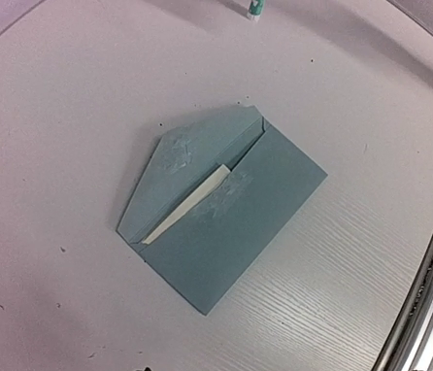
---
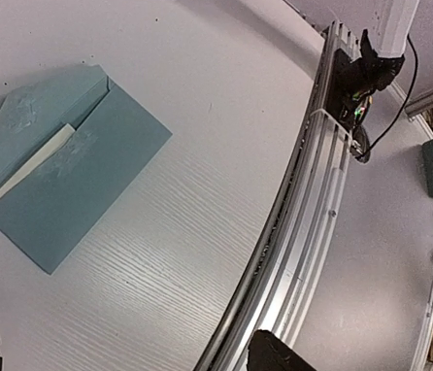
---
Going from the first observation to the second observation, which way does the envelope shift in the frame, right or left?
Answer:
Left
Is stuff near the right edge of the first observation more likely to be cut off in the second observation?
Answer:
No
